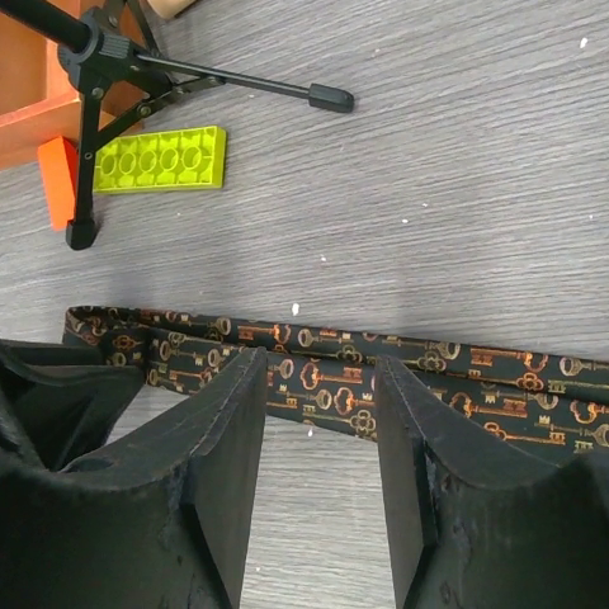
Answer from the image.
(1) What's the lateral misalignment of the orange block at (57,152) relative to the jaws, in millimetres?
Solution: Roughly 166 millimetres to the left.
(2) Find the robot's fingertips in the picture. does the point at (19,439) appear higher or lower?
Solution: In the picture, the point at (19,439) appears lower than the robot's fingertips.
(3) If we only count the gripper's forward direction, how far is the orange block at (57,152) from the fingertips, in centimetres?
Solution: Close to 20.7 centimetres.
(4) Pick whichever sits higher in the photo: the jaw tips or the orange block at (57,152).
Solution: The orange block at (57,152) is higher in the photo.
